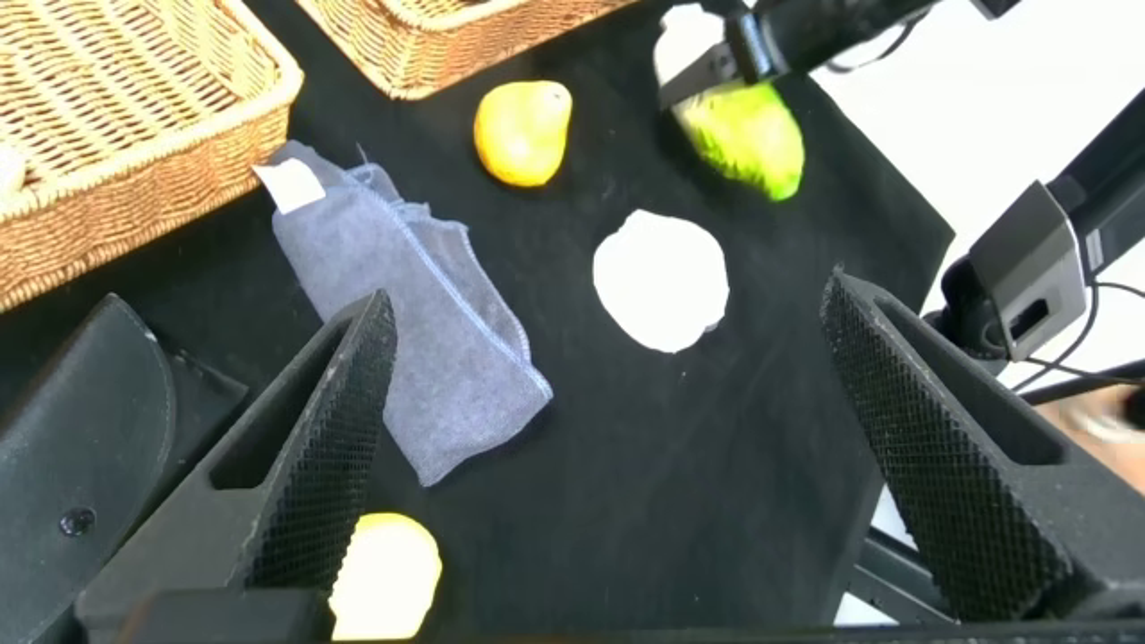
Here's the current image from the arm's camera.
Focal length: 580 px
Q1. For the yellow lemon-like fruit @ (526, 108) to end up at the white tag, does it shift right or left?
Options: left | right
A1. left

Q2. Which direction, right or left, gets the yellow lemon-like fruit @ (526, 108) over to the woven wicker basket @ (149, 83)?
Options: left | right
A2. left

Q3. Image-space vertical direction of the woven wicker basket @ (149, 83) relative to the white tag: up or down?
Options: down | up
A3. up

Q4. Is the width of the yellow lemon-like fruit @ (526, 108) smaller than 40 millimeters?
Options: No | Yes
A4. No

